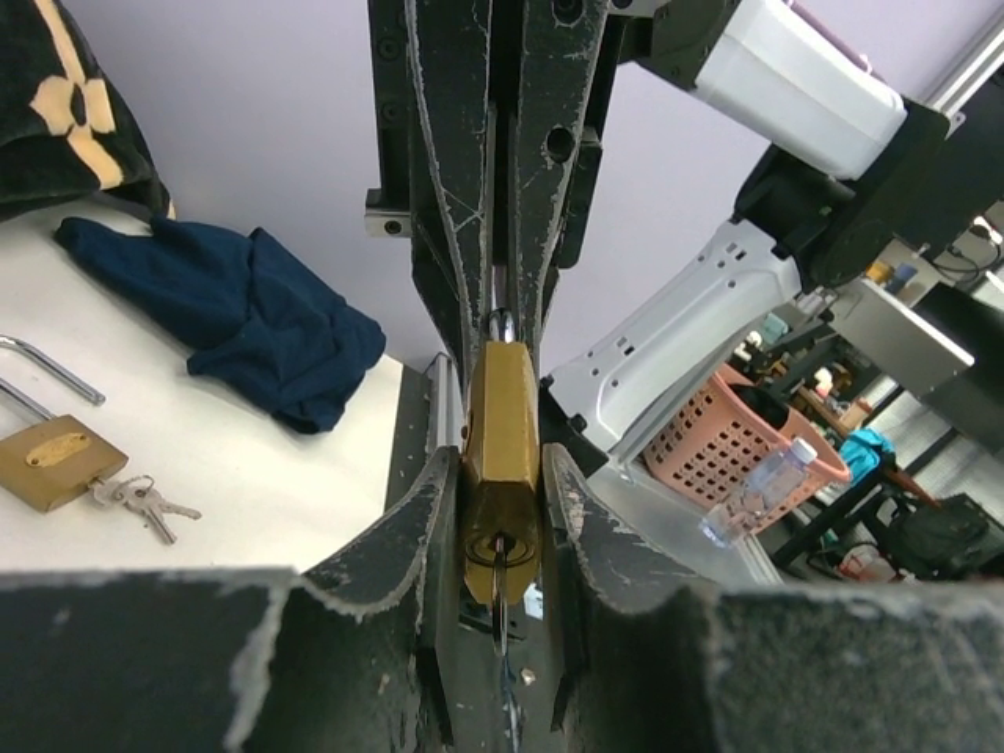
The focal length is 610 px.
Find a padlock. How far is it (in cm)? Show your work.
Position in the image: (50, 461)
Opposite edges: (13, 494), (66, 416)
Span in the image = √((66 − 13)² + (494 − 416)²) = 94 px
True span ≈ 5.5 cm
Distance = focal length × true span ÷ span in the image = 610 × 5.5 ÷ 94 = 35.7 cm
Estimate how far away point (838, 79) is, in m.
0.34
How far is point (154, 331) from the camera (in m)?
0.49
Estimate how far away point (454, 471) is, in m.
0.12
